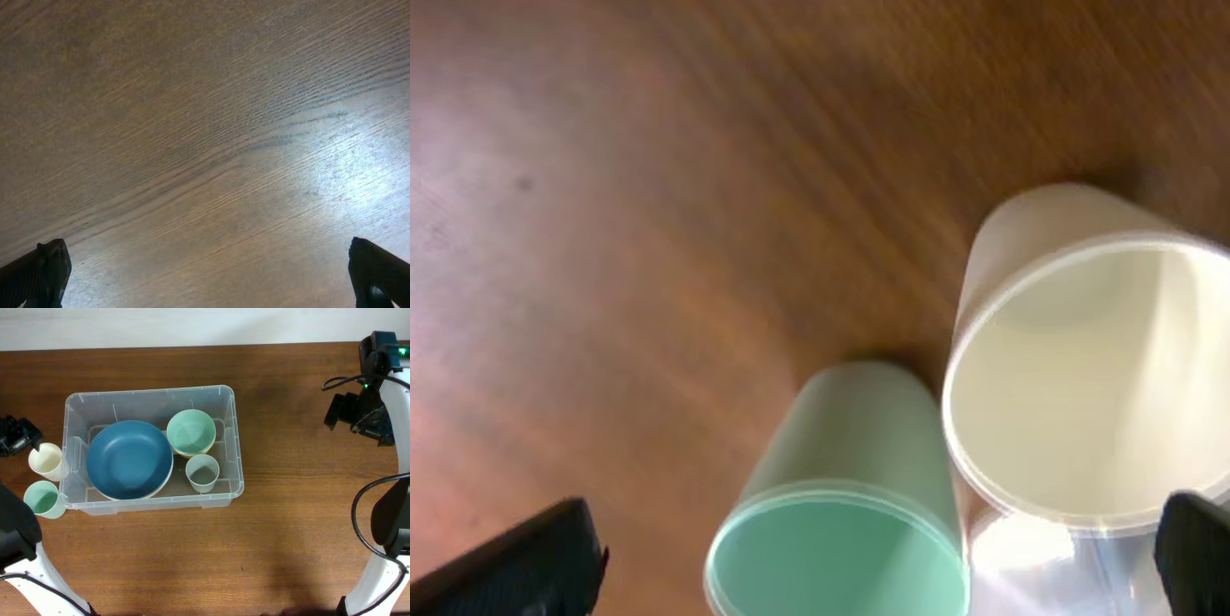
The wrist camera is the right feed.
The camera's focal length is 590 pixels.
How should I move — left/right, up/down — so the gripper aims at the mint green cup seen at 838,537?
left by 17 mm, down by 94 mm

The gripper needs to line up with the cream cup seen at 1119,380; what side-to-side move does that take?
right by 73 mm

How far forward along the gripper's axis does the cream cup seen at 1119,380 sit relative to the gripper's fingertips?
84 mm

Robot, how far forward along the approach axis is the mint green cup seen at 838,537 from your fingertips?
87 mm

